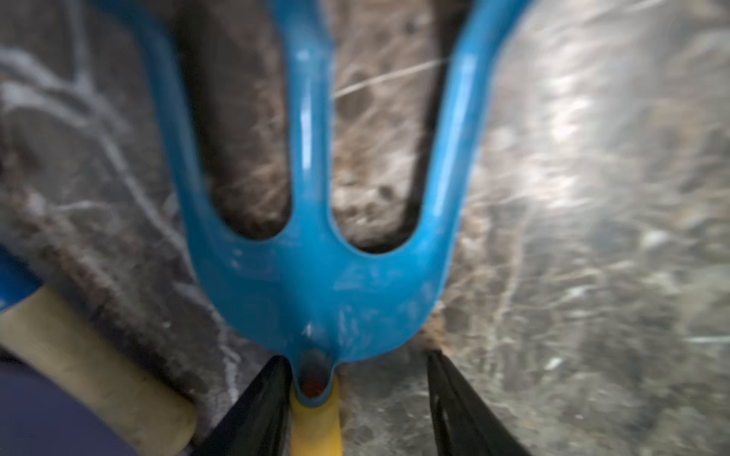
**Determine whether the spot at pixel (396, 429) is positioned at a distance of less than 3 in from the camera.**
No

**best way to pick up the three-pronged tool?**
Close the jaws around its narrow handle just below the blue head, keeping clear of the prongs.

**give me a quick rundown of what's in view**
A blue three-pronged fork-like tool with a yellowish handle lies on a mottled brown and grey stone-look surface. Two black ribbed gripper fingers come in from the bottom edge, either side of the handle. At the lower left there's part of another item with a pale wooden-looking handle and a blue end, next to something dark purple.

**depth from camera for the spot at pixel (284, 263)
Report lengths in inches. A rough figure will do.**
3 in

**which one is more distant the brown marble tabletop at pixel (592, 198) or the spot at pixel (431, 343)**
The spot at pixel (431, 343)

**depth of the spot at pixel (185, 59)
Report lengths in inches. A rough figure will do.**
2 in

